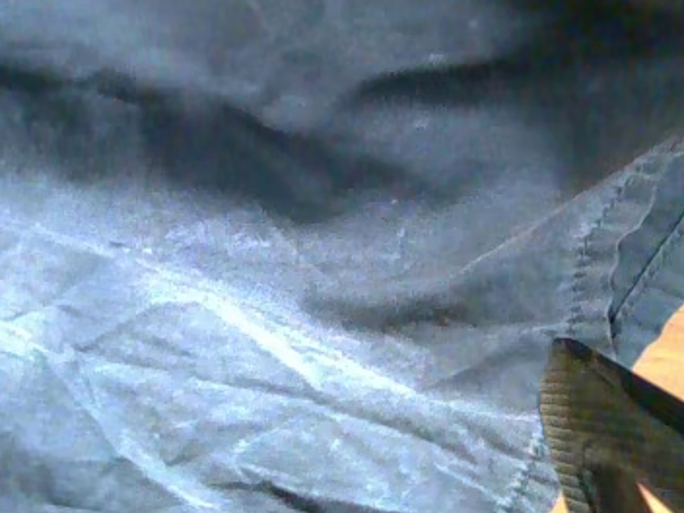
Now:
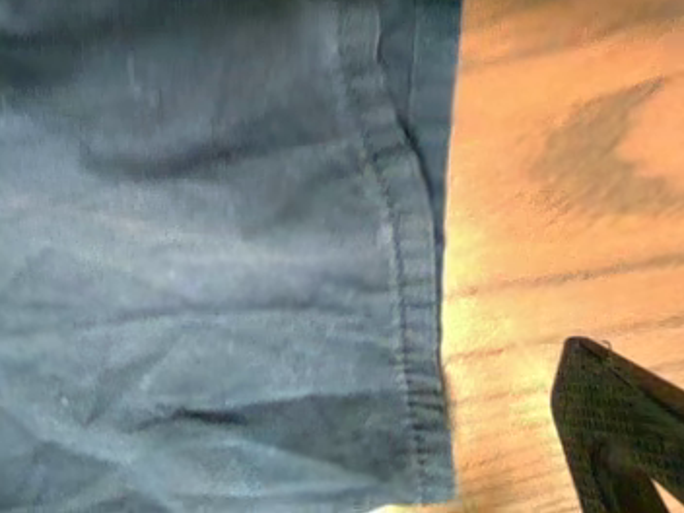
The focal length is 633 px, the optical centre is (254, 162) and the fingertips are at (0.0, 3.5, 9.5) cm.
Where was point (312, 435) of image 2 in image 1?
out of view
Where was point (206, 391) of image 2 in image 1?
[297, 474]
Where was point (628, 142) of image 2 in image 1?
out of view
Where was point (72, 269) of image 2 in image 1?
[210, 325]
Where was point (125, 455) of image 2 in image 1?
[197, 500]
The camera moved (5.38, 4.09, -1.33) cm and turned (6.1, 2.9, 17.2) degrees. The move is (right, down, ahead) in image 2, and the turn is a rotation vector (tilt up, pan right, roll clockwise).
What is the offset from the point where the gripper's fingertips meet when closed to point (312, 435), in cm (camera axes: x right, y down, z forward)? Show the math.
In image 1: out of view, so can't triangulate
Depth by eye ≈ 21.1 cm
Right of the camera = (x − centre x) × depth / focal length = (312 − 254) × 21.1 / 633 = 1.9 cm
Down from the camera = (y − centre y) × depth / focal length = (435 − 162) × 21.1 / 633 = 9.1 cm
Offset = (right, down, depth) − fingertips = (1.9, 9.1, 21.1) − (0.0, 3.5, 9.5) = (1.9, 5.6, 11.6) cm
If I closed now, would that point be between the fingertips? no
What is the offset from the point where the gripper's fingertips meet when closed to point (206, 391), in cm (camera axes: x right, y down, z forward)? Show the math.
In image 1: (297, 474)
Lens distortion: small
Corrected for the turn = (297, 474) rotated by (-6.1, -2.9, -17.2) degrees = (372, 536)
Disparity in x = 372 − 206 = 166 px
Pixels from centre = 372 − 254 = 118 px
Depth = (focal length × move right − pixels from centre × move ahead) / disparity = (633 × 5.38 − 118 × (-1.33)) / 166 = (3405.54 − (-156.94)) / 166 = 3562.48 / 166 = 21.5 cm
Right of the camera = (x − centre x) × depth / focal length = (206 − 254) × 21.5 / 633 = -1.6 cm
Down from the camera = (y − centre y) × depth / focal length = (391 − 162) × 21.5 / 633 = 7.8 cm
Offset = (right, down, depth) − fingertips = (-1.6, 7.8, 21.5) − (0.0, 3.5, 9.5) = (-1.6, 4.3, 12.0) cm
If I closed now, would that point be between the fingertips? no
